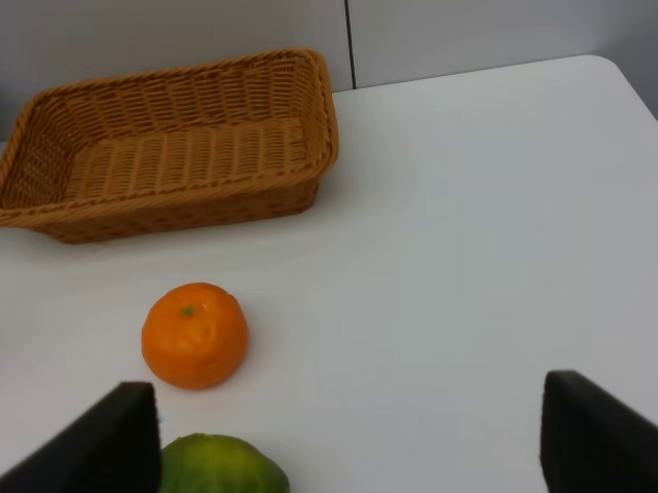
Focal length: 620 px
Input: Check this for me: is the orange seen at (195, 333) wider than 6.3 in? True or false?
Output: False.
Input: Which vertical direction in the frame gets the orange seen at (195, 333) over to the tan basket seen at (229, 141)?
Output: up
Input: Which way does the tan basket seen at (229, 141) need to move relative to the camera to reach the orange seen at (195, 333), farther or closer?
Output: closer
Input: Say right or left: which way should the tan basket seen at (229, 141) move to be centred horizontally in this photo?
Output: right
